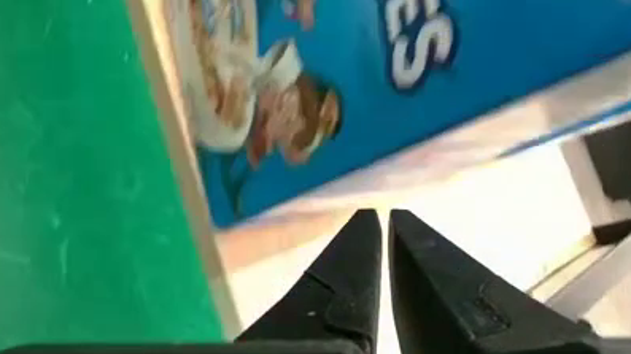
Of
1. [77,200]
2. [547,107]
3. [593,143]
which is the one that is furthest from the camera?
[593,143]

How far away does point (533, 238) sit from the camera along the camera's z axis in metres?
0.225

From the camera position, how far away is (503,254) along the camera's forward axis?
8.24 inches

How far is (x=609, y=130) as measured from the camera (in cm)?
221.7

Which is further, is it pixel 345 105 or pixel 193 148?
pixel 193 148

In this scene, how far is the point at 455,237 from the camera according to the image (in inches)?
7.66

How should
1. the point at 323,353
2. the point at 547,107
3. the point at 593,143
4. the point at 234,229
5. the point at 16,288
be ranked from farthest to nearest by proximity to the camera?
the point at 593,143
the point at 16,288
the point at 234,229
the point at 547,107
the point at 323,353

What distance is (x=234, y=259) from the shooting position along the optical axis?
14.1 cm

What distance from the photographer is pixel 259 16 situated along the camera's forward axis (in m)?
0.111

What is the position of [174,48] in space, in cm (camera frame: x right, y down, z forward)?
(-3.9, -3.6, 14.5)

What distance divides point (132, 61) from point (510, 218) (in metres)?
0.222

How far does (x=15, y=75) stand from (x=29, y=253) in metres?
0.089

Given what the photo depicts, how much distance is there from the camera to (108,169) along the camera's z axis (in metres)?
0.278

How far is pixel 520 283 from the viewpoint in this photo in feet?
0.692

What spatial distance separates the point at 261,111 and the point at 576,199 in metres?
0.206

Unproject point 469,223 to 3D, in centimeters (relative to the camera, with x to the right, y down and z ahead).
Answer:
(6.1, 1.8, 20.2)

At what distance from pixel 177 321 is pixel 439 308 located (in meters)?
0.232

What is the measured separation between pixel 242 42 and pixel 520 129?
2.50 inches

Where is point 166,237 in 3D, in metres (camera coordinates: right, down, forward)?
(-0.080, 0.032, 0.285)

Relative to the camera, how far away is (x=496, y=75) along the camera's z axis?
70mm

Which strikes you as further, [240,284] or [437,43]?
[240,284]

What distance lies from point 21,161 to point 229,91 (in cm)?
17.9
